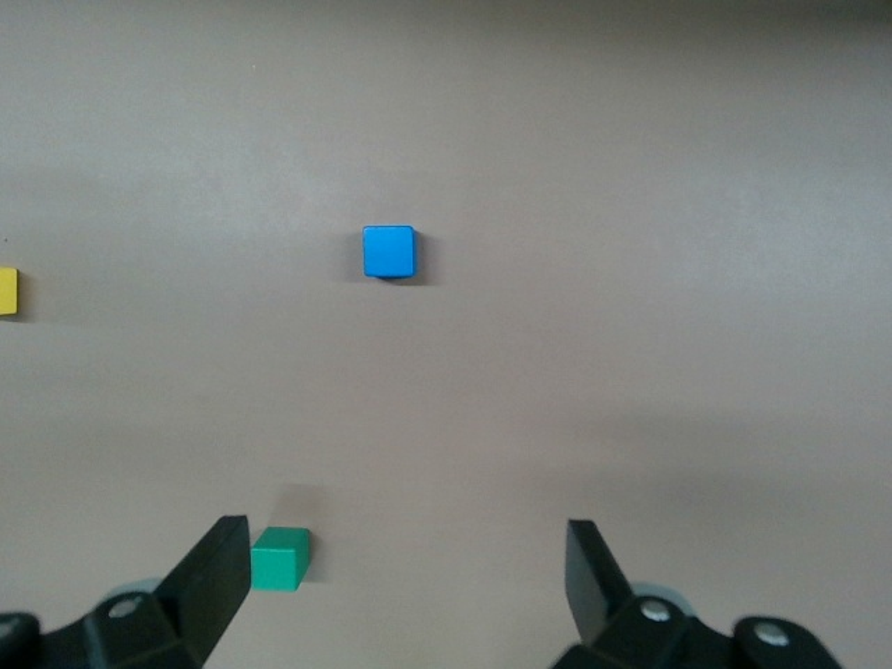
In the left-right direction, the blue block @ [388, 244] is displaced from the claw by 4.6 cm left.
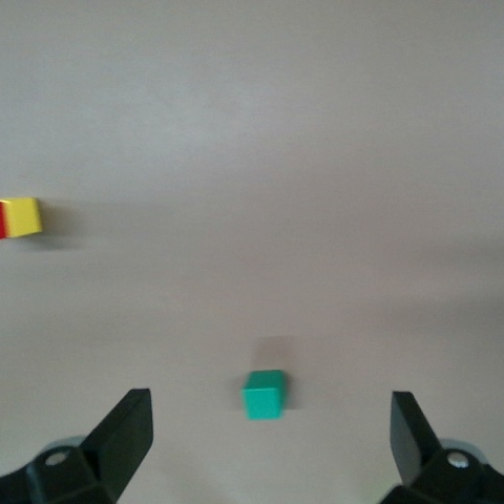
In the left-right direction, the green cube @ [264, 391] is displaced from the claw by 3.8 cm left.
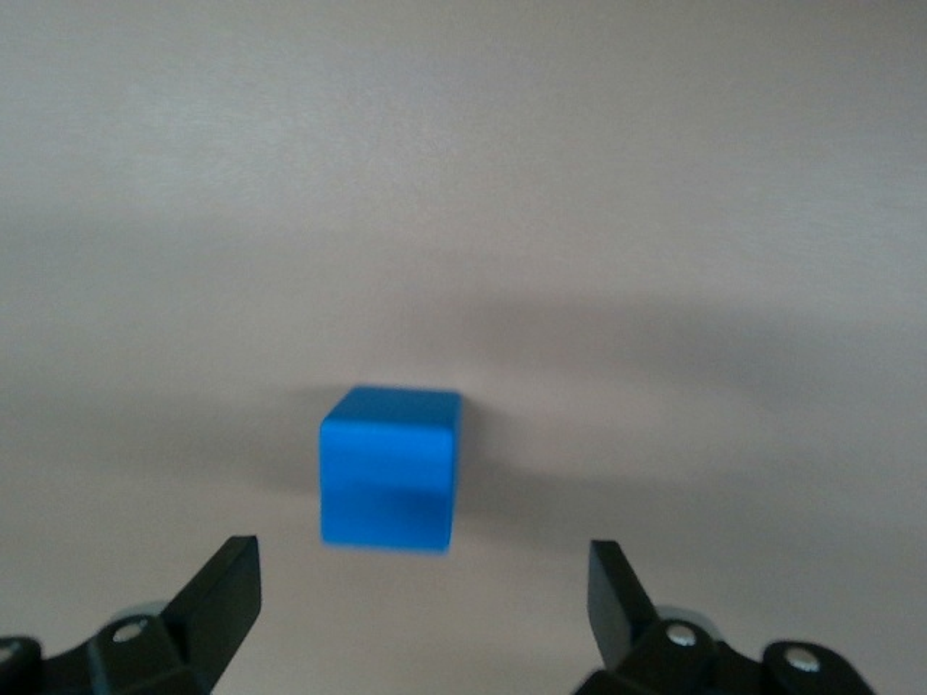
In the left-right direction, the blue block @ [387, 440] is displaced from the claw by 1.7 cm left.
